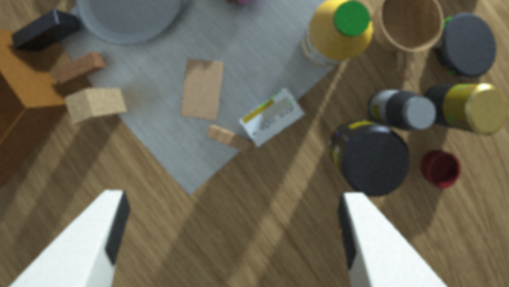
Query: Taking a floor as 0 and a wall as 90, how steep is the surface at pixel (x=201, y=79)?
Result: 0°
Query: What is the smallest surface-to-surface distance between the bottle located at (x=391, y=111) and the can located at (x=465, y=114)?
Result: 0.030 meters
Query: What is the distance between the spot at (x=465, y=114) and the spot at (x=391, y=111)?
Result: 0.078 meters
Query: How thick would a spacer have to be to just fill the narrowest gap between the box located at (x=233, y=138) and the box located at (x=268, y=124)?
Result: 0.012 meters
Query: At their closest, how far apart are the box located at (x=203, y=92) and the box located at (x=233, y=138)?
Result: 0.006 meters
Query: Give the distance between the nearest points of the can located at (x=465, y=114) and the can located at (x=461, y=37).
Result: 0.018 meters
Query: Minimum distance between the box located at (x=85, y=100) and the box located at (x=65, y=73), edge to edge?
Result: 0.034 meters
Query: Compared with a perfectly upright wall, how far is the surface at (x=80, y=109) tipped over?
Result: 89°
